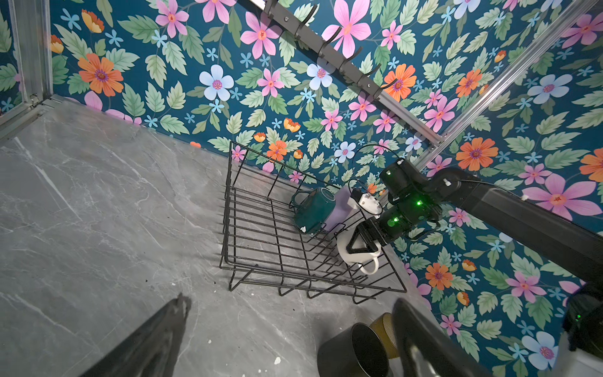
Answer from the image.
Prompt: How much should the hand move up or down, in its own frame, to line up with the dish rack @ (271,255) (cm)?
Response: Move 26.9 centimetres down.

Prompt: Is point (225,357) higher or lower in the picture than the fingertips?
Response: Point (225,357) is lower in the picture.

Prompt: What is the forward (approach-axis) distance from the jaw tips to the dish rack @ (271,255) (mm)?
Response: Roughly 326 millimetres.

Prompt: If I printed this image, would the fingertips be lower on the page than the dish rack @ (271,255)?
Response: Yes.

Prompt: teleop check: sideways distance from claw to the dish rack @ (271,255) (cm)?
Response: Probably 3.9 centimetres to the left.

